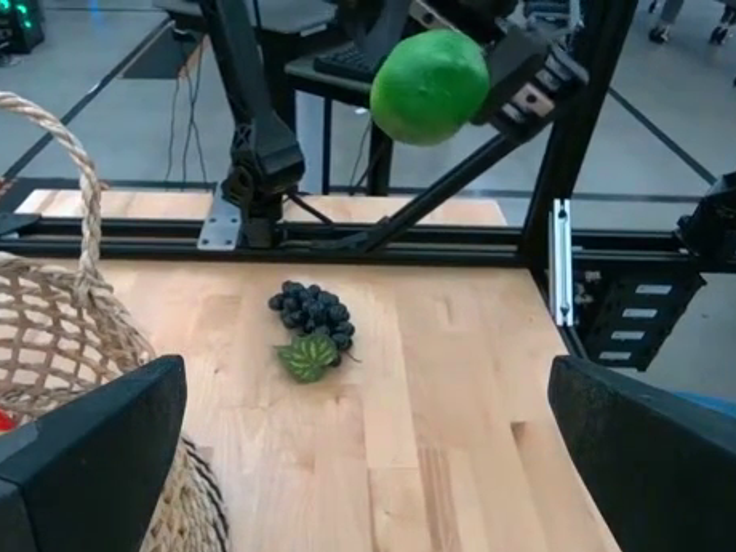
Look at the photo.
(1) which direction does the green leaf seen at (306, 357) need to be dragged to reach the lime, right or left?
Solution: right
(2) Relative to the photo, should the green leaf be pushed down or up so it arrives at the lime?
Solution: up
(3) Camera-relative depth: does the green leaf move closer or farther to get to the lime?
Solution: closer
